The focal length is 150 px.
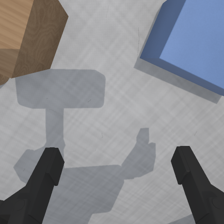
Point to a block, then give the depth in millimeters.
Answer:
(22, 27), 65 millimeters

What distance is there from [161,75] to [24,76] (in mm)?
128

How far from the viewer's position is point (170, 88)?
0.151 meters

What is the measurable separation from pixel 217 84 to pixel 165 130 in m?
0.077

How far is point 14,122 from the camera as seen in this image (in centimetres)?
14.5

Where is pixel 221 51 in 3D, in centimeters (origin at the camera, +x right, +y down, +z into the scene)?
(7.5, -4.1, 9.8)

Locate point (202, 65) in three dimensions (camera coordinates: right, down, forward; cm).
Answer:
(6.3, -3.2, 10.0)

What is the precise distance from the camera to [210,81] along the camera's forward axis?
0.104 m

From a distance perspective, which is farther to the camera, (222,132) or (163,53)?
(222,132)

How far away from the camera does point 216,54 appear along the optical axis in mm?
98

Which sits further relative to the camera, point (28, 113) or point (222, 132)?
point (222, 132)

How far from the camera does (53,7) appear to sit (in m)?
0.084

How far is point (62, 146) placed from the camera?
161mm

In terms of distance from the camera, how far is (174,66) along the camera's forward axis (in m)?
0.102

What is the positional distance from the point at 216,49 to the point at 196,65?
1.6 cm

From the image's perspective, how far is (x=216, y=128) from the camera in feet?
0.576
